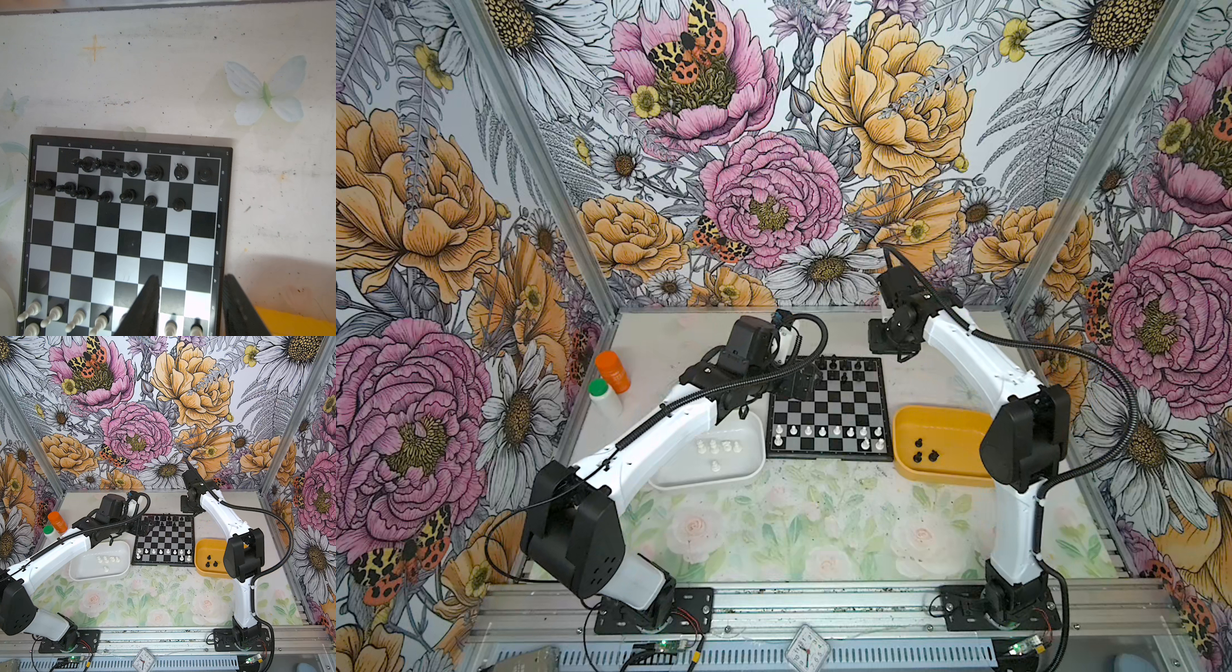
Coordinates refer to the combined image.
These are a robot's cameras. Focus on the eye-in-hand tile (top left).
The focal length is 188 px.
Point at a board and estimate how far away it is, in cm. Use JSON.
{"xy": [131, 241], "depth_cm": 25.0}
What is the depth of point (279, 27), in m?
0.252
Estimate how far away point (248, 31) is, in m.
0.256
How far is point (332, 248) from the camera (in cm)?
24.2
